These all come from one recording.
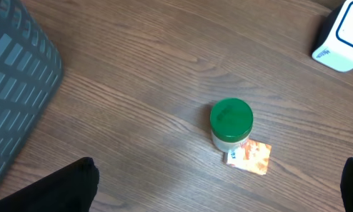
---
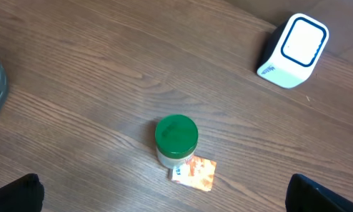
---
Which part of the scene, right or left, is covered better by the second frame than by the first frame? right
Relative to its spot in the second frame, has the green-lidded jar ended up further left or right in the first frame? right
